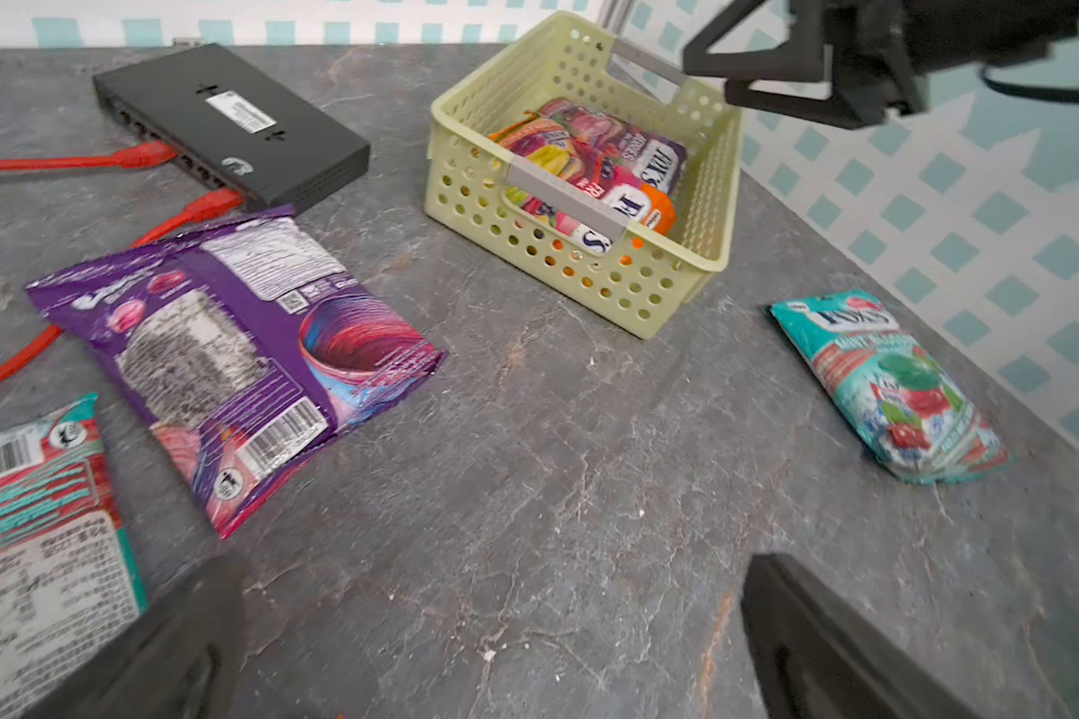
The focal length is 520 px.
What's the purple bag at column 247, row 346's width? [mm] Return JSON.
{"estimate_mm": 122}
